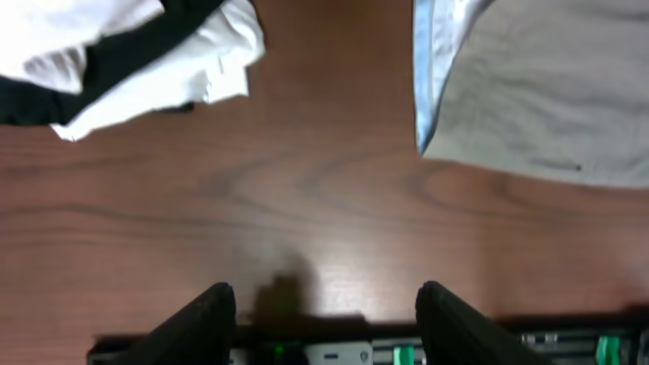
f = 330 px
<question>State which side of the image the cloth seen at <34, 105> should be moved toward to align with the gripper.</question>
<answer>Right</answer>
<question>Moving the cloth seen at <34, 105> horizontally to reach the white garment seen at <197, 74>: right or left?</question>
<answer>Right</answer>
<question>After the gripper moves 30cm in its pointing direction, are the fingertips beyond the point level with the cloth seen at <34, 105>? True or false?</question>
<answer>True</answer>
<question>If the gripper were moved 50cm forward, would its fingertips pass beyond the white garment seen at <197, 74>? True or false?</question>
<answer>True</answer>
